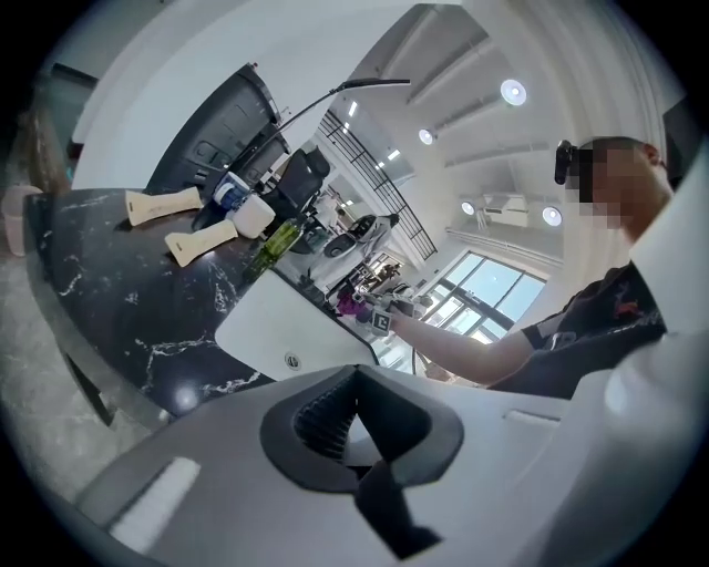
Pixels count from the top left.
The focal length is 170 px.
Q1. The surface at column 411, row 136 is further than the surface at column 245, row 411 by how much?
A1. Roughly 12.7 ft.

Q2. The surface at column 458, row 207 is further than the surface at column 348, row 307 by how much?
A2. Roughly 15.4 ft.

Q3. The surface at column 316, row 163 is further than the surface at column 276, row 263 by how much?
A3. Roughly 2.8 ft.

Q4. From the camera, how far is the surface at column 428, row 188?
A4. 16.1 ft.

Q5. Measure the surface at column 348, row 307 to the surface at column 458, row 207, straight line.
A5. roughly 21.8 ft

